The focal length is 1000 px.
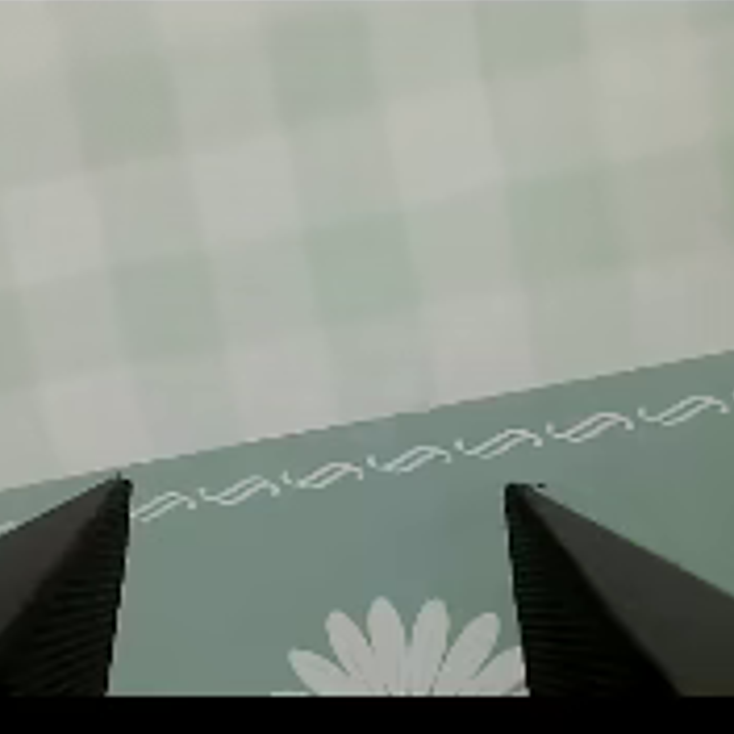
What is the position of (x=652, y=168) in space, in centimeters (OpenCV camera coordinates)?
(10.6, -7.4, 37.6)

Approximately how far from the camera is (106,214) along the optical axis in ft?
1.295

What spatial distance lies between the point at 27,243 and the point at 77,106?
59 mm

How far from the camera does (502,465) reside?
394mm

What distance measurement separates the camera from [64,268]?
399 millimetres

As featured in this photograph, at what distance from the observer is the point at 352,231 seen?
38.8 cm

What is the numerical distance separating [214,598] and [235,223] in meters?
0.153

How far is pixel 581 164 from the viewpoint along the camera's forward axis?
1.240 ft

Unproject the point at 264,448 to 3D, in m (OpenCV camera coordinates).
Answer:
(-0.041, 0.033, 0.401)

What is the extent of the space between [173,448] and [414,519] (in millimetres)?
101

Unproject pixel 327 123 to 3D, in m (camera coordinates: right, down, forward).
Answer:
(-0.015, -0.094, 0.383)

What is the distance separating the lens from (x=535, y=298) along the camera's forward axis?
386 mm

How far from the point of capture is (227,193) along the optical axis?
15.36 inches

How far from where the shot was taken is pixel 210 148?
1.273 feet

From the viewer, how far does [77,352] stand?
403 mm

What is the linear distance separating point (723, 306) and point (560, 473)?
0.287ft

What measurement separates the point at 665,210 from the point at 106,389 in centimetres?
22.9

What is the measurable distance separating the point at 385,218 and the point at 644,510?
0.495 ft
